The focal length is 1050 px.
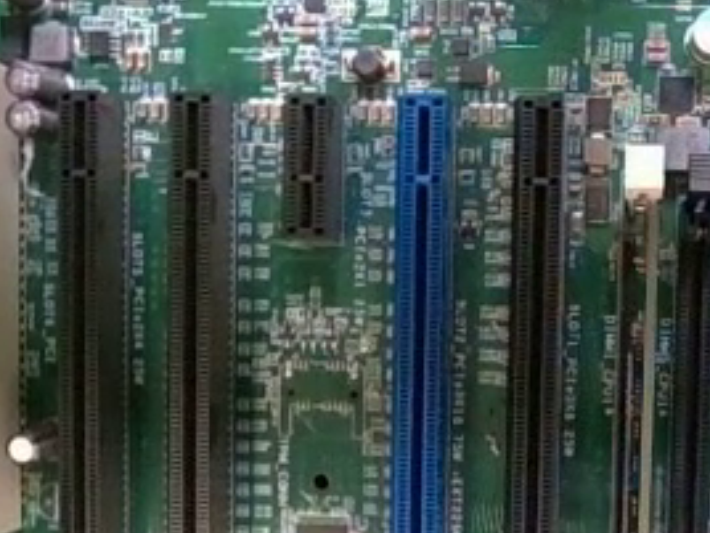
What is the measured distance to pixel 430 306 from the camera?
0.182 meters

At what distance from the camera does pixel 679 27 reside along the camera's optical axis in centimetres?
18.4

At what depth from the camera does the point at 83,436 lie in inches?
7.71

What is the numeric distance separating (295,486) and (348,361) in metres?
0.025

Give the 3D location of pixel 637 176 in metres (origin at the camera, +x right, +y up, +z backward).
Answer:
(0.046, 0.015, -0.167)

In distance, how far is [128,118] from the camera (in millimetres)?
204

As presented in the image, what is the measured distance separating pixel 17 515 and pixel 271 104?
3.49 inches

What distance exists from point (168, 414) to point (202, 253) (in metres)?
0.029

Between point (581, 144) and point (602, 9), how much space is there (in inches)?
0.96

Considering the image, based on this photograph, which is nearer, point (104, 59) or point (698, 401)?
point (698, 401)

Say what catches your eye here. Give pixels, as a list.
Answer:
- ram (642, 449)

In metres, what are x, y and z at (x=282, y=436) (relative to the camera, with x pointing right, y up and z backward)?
(-0.013, -0.031, -0.196)

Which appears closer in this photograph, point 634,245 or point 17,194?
point 634,245

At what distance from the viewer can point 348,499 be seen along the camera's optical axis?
0.192m

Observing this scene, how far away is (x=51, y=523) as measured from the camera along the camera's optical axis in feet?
0.670

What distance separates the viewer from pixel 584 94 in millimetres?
186

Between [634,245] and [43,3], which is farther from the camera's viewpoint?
[43,3]

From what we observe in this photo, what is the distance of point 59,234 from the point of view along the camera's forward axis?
19.8 cm
